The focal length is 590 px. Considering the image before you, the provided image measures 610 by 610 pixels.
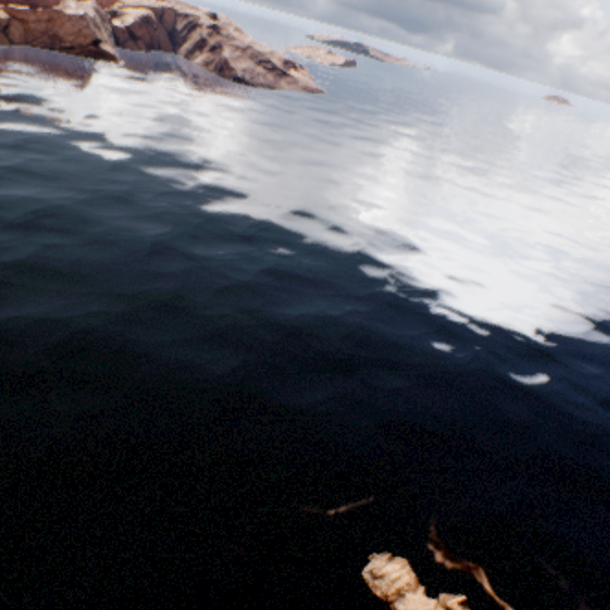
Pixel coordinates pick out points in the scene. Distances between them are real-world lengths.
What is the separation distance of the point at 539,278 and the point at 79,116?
200 feet

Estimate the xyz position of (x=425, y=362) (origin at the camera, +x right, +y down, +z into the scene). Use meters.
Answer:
(8.84, 4.30, 43.76)

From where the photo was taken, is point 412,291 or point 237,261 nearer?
point 237,261

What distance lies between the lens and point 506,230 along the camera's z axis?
80.4 metres

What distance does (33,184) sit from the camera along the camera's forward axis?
5431 centimetres

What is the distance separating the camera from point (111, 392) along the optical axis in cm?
3204

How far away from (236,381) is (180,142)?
52102 millimetres

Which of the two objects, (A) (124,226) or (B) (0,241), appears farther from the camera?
(A) (124,226)

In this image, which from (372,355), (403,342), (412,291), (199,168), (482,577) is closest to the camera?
(482,577)

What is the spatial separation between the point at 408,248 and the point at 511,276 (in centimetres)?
1159

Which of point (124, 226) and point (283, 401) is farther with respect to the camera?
point (124, 226)

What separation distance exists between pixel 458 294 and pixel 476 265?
10.2 meters

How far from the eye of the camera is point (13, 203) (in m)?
49.7

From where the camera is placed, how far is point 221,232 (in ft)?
182

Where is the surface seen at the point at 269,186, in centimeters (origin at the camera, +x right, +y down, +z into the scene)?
(-443, -1432, 7155)

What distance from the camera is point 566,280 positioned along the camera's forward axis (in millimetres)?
68550

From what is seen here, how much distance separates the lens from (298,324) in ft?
144

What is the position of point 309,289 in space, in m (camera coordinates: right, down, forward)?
(0.33, -1.30, 49.69)

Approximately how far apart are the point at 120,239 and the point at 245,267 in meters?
10.7

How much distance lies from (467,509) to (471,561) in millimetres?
3447

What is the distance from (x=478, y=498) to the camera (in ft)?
106

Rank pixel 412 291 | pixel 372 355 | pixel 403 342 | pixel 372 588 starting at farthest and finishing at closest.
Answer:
pixel 412 291
pixel 403 342
pixel 372 355
pixel 372 588

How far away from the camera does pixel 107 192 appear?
57212 mm
